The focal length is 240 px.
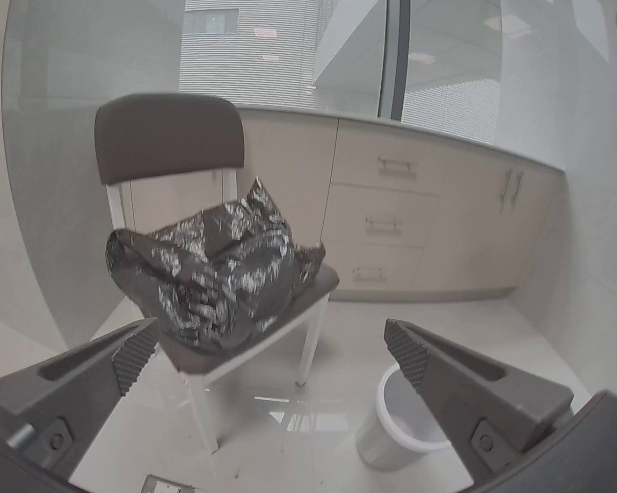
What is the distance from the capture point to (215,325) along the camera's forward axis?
0.304 m

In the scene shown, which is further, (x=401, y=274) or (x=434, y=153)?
(x=401, y=274)

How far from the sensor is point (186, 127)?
1.598 ft

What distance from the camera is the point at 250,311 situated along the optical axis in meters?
0.341

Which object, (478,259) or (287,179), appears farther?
(478,259)

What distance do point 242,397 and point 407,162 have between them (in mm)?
945

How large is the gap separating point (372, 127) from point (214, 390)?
0.979 metres

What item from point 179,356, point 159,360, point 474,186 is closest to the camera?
point 179,356

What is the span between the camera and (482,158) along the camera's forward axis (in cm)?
84.2

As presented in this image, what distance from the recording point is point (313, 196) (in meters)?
0.855

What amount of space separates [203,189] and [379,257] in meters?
0.746

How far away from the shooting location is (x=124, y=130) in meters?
0.368

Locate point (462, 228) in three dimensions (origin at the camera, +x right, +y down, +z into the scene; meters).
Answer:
(0.677, -0.060, 0.996)

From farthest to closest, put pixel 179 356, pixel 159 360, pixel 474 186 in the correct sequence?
1. pixel 474 186
2. pixel 159 360
3. pixel 179 356

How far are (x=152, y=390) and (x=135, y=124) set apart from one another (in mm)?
747

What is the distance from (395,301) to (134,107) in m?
1.282

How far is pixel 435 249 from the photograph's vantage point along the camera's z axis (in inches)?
40.70

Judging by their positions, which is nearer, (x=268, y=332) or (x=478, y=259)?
(x=268, y=332)

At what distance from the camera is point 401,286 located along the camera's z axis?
44.20 inches

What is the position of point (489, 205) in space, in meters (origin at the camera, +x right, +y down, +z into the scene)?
(0.803, -0.150, 0.953)

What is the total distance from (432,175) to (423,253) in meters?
0.339

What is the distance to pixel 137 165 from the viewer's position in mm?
419

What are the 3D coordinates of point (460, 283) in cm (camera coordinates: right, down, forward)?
(77.1, 20.5, 116.8)
